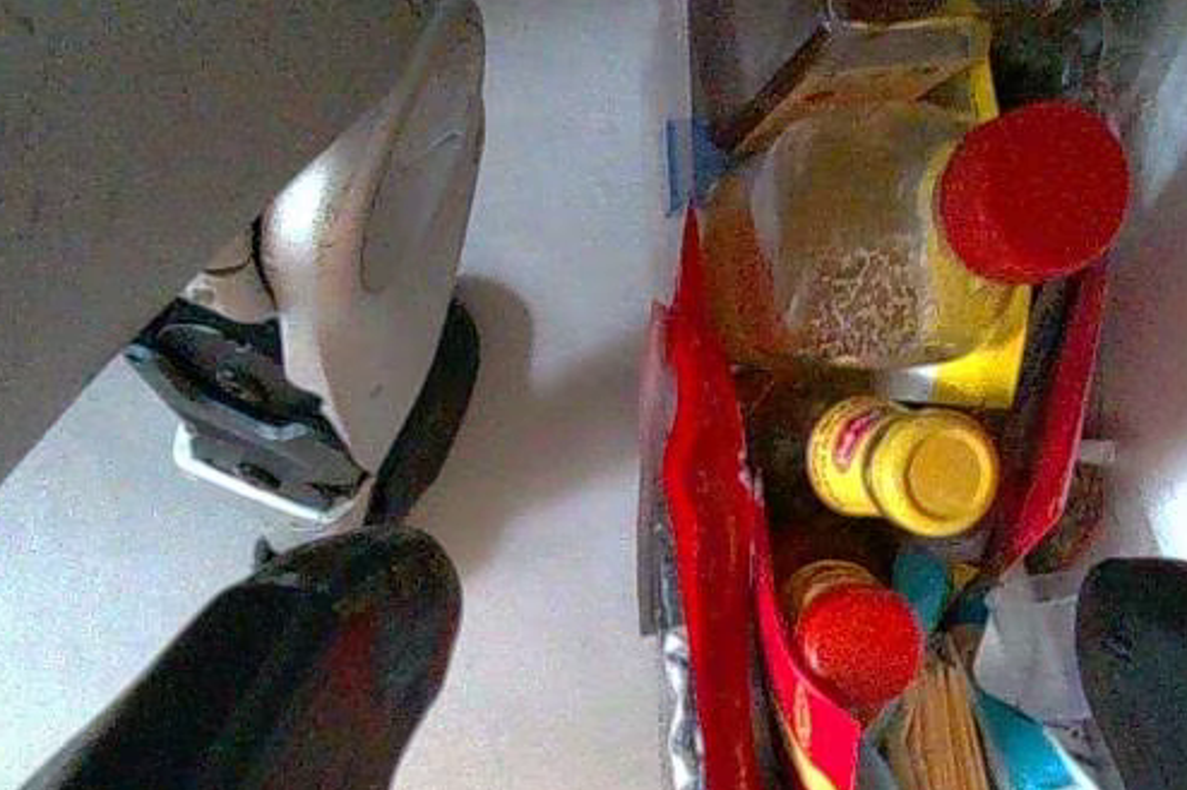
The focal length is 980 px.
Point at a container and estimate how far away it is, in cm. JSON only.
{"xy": [919, 469], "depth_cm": 23.1}
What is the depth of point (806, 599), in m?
0.236
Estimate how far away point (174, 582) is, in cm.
58.0
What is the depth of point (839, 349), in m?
0.251
